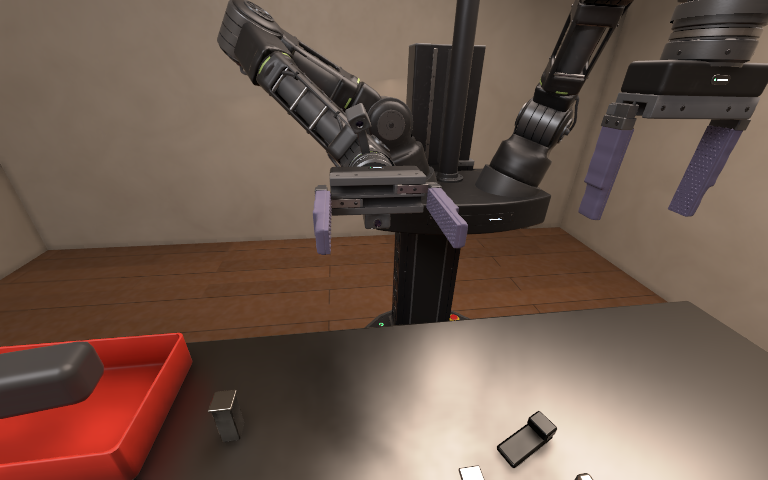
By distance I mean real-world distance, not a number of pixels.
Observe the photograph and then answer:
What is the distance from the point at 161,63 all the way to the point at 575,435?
2.532 m

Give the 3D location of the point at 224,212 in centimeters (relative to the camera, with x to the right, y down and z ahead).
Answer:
(-119.7, -20.6, 236.7)

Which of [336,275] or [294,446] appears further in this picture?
[336,275]

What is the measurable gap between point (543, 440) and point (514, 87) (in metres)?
2.391

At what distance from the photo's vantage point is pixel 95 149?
2.053 meters

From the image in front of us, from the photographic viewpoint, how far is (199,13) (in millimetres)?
1806

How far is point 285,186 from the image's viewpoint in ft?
7.677

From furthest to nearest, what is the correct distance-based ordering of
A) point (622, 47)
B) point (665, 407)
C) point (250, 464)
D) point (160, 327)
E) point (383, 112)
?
point (622, 47)
point (160, 327)
point (383, 112)
point (665, 407)
point (250, 464)

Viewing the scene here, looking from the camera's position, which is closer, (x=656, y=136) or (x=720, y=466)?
(x=720, y=466)

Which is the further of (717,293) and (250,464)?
(717,293)

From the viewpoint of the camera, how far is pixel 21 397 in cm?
33.2

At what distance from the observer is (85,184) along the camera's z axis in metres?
2.143

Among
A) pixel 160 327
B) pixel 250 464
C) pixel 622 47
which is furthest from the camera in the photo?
pixel 622 47

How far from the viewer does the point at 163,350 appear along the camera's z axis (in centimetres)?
47.2

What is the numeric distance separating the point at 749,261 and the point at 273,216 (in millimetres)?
2799

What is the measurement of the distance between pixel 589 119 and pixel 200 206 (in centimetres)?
301.1

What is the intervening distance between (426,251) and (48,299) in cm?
223.4

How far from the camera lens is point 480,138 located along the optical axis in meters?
2.376

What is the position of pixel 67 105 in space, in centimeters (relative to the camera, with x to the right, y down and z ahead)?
(-192.9, -82.0, 192.2)

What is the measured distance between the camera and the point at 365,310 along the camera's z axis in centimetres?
180.5

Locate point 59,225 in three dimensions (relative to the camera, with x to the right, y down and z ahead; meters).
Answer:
(-2.309, -0.103, 2.245)

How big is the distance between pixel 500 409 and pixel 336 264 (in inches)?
73.32

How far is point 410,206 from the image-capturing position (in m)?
0.380
